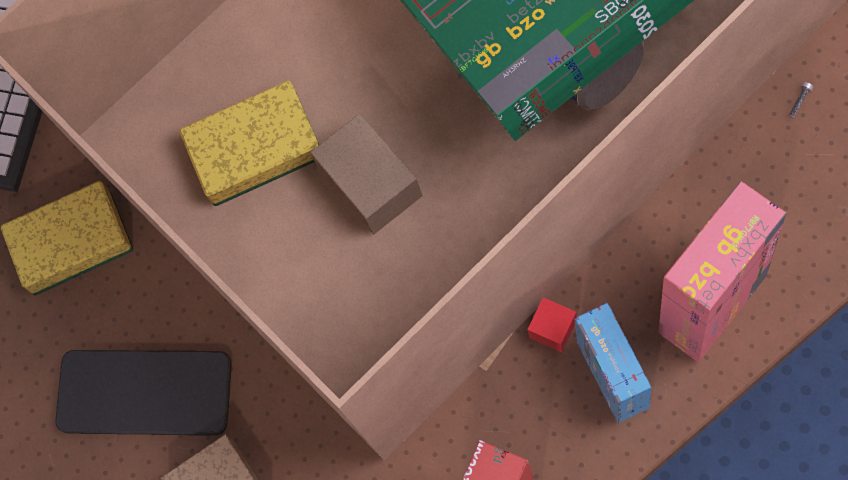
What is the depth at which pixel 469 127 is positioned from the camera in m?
1.371

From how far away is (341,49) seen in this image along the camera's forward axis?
55.34 inches

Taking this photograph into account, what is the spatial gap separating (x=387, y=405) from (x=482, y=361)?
0.150 metres

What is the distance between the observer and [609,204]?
1253 mm

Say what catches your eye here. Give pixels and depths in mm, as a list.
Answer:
- block (552, 324): 1286 mm
- phone (144, 392): 1331 mm

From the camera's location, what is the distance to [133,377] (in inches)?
52.58

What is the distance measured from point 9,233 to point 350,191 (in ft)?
0.969

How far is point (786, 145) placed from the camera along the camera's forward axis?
133.7cm

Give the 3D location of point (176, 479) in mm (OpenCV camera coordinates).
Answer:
(-197, 190, 1285)

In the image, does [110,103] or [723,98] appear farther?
[110,103]

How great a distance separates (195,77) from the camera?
4.639ft

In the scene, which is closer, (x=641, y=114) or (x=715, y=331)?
(x=641, y=114)

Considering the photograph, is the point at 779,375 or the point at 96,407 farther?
the point at 779,375

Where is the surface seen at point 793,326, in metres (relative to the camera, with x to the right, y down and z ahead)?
(0.296, 0.069, 1.293)

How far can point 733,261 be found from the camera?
3.738ft

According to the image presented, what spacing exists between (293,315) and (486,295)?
231mm

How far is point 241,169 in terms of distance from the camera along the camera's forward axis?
135.1 centimetres

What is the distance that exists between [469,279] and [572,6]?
24.5cm
